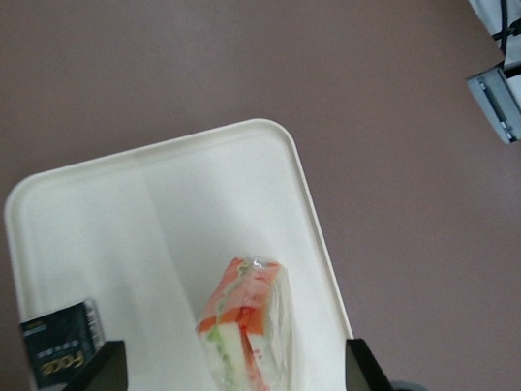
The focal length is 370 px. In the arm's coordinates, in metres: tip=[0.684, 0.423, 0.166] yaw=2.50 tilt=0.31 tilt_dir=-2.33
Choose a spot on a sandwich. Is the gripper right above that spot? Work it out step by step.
Sandwich: at (251, 343)
Spot straight below the gripper: (243, 326)
Gap right in the image ≈ 0.004 m
Gap up in the image ≈ -0.011 m
Image right, in the arm's axes = (cos(yaw), sin(yaw)) = (cos(2.50), sin(2.50)) = (-0.801, 0.598)
Image up, in the arm's axes = (-sin(yaw), cos(yaw)) = (-0.598, -0.801)
Move = gap right · image right + gap up · image up = 0.004 · (-0.801, 0.598) + (-0.011) · (-0.598, -0.801) = (0.003, 0.011) m
New position = tip + move = (0.684, 0.423) + (0.003, 0.011) = (0.687, 0.434) m
Length of the move = √(0.003² + 0.011²) = 0.011 m
Lined up (within 0.02 m)? 0.011 < 0.02, so yes
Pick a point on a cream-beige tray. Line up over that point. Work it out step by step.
Cream-beige tray: at (123, 225)
Spot straight below the gripper: (243, 326)
Gap right in the image ≈ -0.110 m
Gap up in the image ≈ 0.079 m
Image right, in the arm's axes = (cos(yaw), sin(yaw)) = (cos(2.50), sin(2.50)) = (-0.801, 0.598)
Image up, in the arm's axes = (-sin(yaw), cos(yaw)) = (-0.598, -0.801)
Move = gap right · image right + gap up · image up = -0.110 · (-0.801, 0.598) + 0.079 · (-0.598, -0.801) = (0.041, -0.129) m
New position = tip + move = (0.684, 0.423) + (0.041, -0.129) = (0.725, 0.294) m
Length of the move = √(0.041² + (-0.129)²) = 0.135 m
Lined up before the move (within 0.02 m)? 0.135 ≥ 0.02, so no
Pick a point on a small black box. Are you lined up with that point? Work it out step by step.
Small black box: at (60, 343)
Spot straight below the gripper: (243, 326)
Gap right in the image ≈ -0.146 m
Gap up in the image ≈ -0.019 m
Image right, in the arm's axes = (cos(yaw), sin(yaw)) = (cos(2.50), sin(2.50)) = (-0.801, 0.598)
Image up, in the arm's axes = (-sin(yaw), cos(yaw)) = (-0.598, -0.801)
Move = gap right · image right + gap up · image up = -0.146 · (-0.801, 0.598) + (-0.019) · (-0.598, -0.801) = (0.128, -0.072) m
New position = tip + move = (0.684, 0.423) + (0.128, -0.072) = (0.812, 0.351) m
Length of the move = √(0.128² + (-0.072)²) = 0.147 m
Lined up (within 0.02 m)? 0.147 ≥ 0.02, so no
